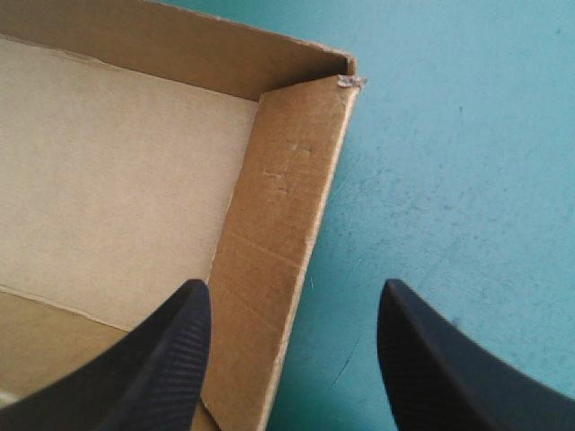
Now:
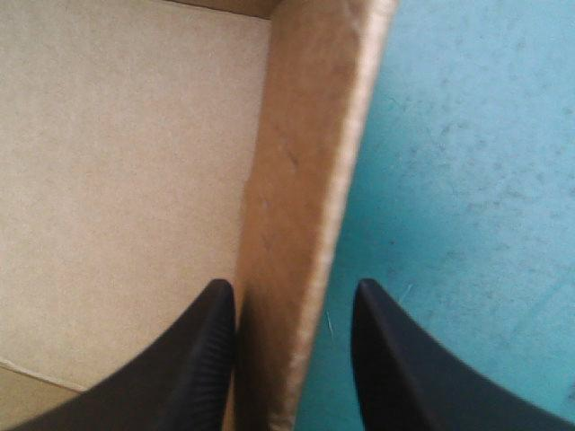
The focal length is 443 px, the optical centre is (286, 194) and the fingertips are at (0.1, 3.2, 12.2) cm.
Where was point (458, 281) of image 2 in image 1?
[387, 256]
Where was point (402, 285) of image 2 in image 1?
[355, 260]
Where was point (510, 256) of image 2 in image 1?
[415, 242]
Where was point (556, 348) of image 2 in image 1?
[442, 297]
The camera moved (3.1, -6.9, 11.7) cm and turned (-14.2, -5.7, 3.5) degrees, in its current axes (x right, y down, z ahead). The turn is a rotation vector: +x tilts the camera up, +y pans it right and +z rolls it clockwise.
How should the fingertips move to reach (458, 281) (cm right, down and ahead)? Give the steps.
Match in image 1: (387, 256)
Lens distortion: small
Corrected for the turn = (387, 256) rotated by (14.2, 5.7, -3.5) degrees = (435, 138)
Parallax in y = 138 - 281 = -143 px
Pixels from centre = 138 - 194 = -56 px
Depth = (focal length × move down - pixels from centre × move ahead) / parallax = (443 × (-6.9) - (-56) × 11.7) / (-143) = (-3056.7 - (-655.2)) / (-143) = -2401.5 / (-143) = 16.8 cm
Right of the camera = (x - centre x) × depth / focal length = (458 - 286) × 16.8 / 443 = 6.5 cm
Down from the camera = (y - centre y) × depth / focal length = (281 - 194) × 16.8 / 443 = 3.3 cm
From the fingertips = (right, down, depth) - fingertips = (6.5, 3.3, 16.8) - (0.1, 3.2, 12.2) = (6.4, 0.1, 4.6) cm
If I closed now, would that point be between the fingertips? no
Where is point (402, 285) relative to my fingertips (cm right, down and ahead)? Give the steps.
Match in image 1: (355, 260)
Lens distortion: small
Corrected for the turn = (355, 260) rotated by (14.2, 5.7, -3.5) degrees = (401, 144)
Parallax in y = 144 - 285 = -141 px
Pixels from centre = 144 - 194 = -50 px
Depth = (focal length × move down - pixels from centre × move ahead) / parallax = (443 × (-6.9) - (-50) × 11.7) / (-141) = (-3056.7 - (-585)) / (-141) = -2471.7 / (-141) = 17.5 cm
Right of the camera = (x - centre x) × depth / focal length = (402 - 286) × 17.5 / 443 = 4.6 cm
Down from the camera = (y - centre y) × depth / focal length = (285 - 194) × 17.5 / 443 = 3.6 cm
From the fingertips = (right, down, depth) - fingertips = (4.6, 3.6, 17.5) - (0.1, 3.2, 12.2) = (4.5, 0.4, 5.3) cm
If I closed now, would that point be between the fingertips? no
